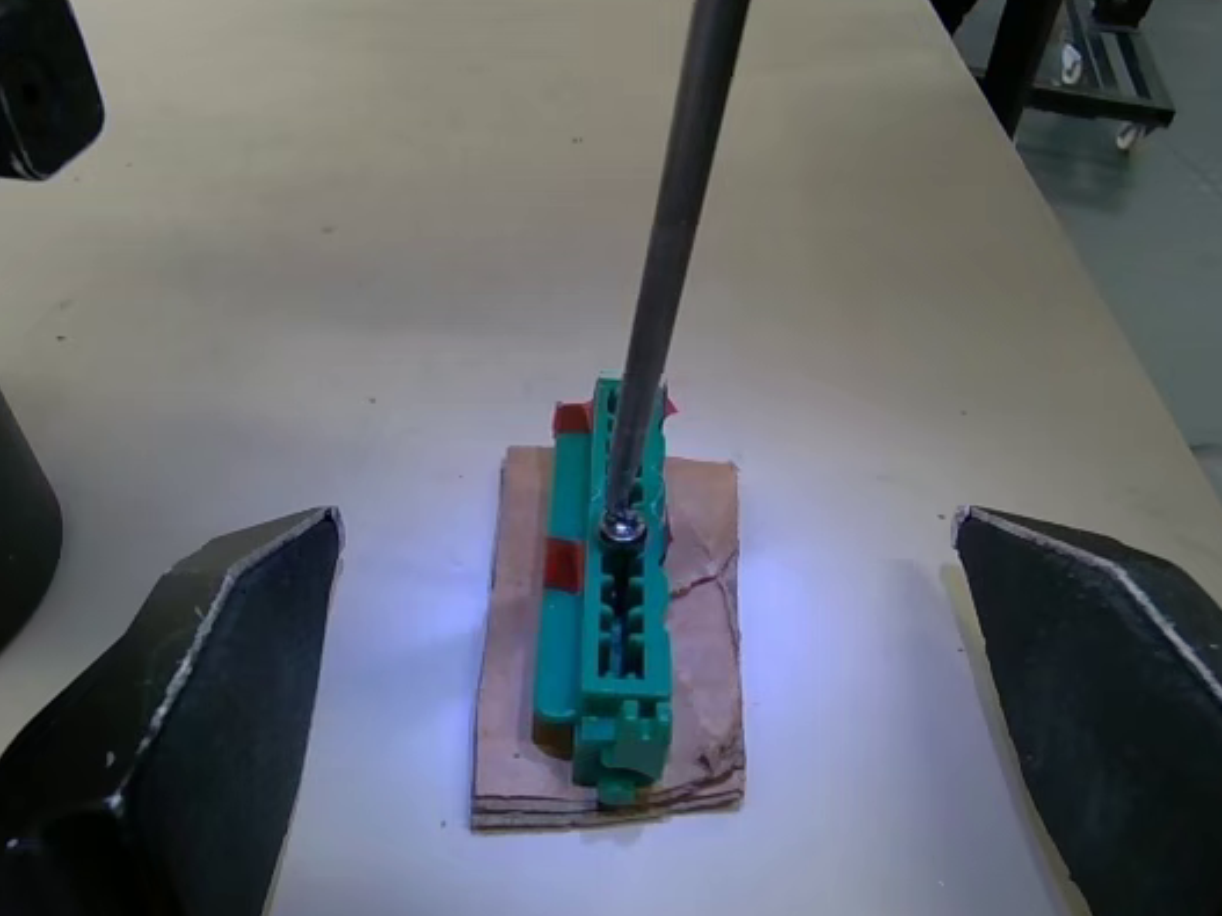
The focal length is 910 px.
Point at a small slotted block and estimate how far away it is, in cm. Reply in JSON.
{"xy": [604, 669], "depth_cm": 8.7}
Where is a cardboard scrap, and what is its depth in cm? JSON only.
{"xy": [520, 784], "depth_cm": 8.7}
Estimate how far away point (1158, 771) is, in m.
0.068
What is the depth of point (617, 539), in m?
0.093
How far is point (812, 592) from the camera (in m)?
0.104
